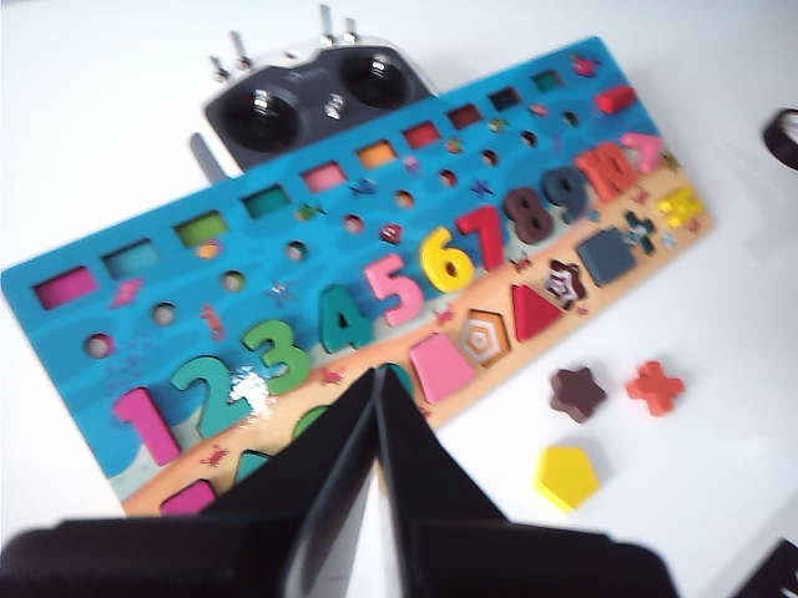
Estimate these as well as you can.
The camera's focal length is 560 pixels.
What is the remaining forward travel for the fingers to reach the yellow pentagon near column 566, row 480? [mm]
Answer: about 131 millimeters
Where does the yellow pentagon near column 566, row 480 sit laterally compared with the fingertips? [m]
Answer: 0.090 meters to the right
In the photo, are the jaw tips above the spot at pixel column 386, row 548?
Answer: yes
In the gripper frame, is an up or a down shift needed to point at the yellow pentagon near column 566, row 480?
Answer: down
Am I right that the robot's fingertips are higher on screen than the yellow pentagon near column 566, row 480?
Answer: yes
